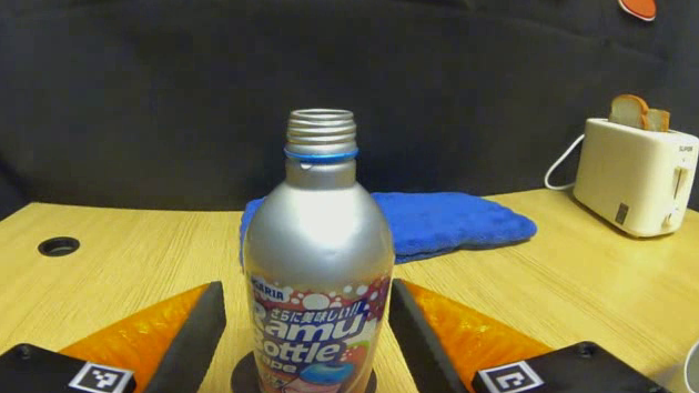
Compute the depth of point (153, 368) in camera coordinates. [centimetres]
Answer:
It's about 8.3 centimetres away.
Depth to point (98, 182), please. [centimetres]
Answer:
Point (98, 182) sits about 38.1 centimetres away.
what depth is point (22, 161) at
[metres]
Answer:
That's 0.333 metres.
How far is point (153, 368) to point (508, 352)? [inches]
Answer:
Looks like 4.3 inches.
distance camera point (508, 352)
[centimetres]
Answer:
About 9.8 centimetres.
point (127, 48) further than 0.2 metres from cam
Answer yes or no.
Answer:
yes
